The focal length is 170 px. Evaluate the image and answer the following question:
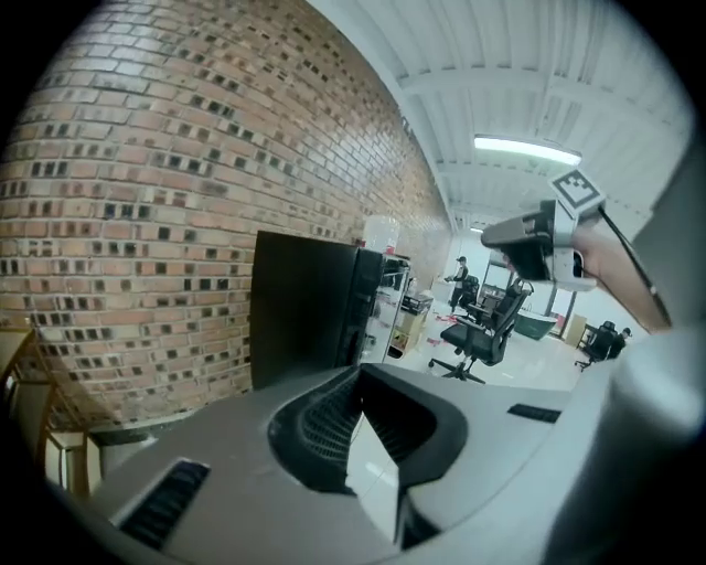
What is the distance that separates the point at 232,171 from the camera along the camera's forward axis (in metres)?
0.495

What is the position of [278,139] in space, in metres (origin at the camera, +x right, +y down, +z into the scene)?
(-0.346, -0.605, 0.582)

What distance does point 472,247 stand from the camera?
182.30 inches

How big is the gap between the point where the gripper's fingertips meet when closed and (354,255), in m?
0.231

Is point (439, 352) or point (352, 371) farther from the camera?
point (439, 352)

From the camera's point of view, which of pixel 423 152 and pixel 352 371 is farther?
pixel 423 152

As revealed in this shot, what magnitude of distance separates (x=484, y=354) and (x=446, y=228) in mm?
3738

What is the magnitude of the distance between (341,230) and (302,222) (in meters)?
0.304

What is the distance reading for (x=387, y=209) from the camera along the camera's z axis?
1.456 meters

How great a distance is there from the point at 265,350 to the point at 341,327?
319 mm

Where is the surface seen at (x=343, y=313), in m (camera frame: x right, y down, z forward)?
(-0.026, 0.079, 0.337)

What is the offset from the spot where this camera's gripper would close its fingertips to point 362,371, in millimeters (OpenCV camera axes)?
(-4, 9, -9)

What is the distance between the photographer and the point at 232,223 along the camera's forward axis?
56.5 cm

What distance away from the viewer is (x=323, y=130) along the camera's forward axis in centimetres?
73.1

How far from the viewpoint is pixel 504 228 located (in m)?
0.190

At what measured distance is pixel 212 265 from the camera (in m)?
0.541

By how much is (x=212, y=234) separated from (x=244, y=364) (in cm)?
67.8

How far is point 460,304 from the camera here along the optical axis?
12.280 feet

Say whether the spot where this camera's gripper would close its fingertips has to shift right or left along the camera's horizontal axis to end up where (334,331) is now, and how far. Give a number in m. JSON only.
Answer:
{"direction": "left", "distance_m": 0.055}

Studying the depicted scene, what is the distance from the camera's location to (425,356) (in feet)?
6.104

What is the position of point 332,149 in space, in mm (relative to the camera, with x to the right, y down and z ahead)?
(-136, -719, 818)

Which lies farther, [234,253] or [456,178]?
[456,178]

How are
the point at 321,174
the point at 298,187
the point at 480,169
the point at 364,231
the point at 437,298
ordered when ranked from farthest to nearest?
the point at 437,298, the point at 480,169, the point at 364,231, the point at 321,174, the point at 298,187

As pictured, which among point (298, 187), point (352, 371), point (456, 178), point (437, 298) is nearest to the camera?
point (352, 371)

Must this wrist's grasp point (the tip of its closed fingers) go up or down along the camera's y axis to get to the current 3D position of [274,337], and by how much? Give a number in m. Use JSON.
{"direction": "down", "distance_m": 0.127}

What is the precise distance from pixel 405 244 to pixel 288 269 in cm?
181.5

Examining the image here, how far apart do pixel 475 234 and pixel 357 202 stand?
515.5cm
